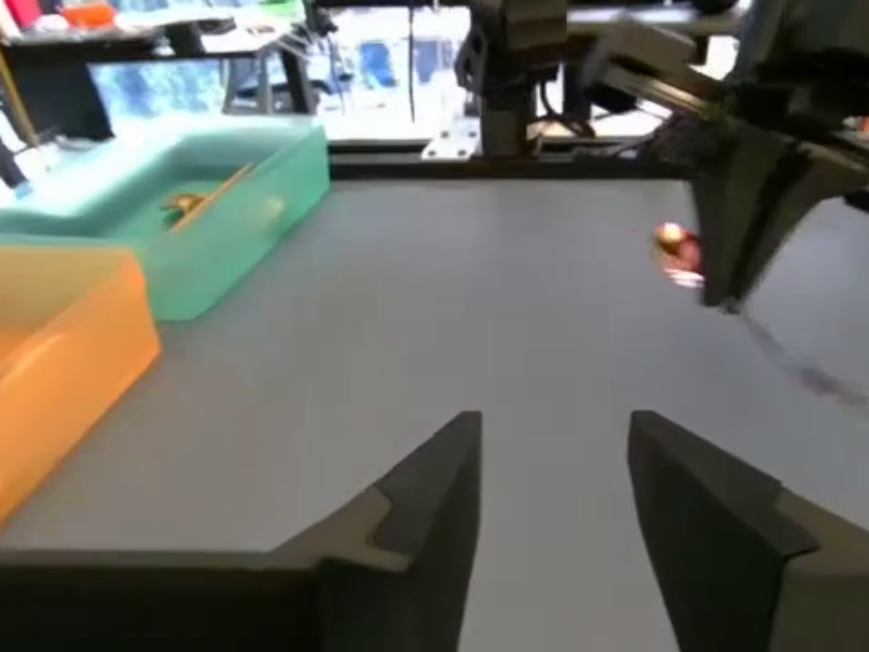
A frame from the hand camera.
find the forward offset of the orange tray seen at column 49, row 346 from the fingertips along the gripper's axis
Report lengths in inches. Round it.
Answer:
7 inches.
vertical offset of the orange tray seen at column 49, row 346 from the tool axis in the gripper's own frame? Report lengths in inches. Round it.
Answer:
2 inches down.
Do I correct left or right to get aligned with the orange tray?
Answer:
Left.
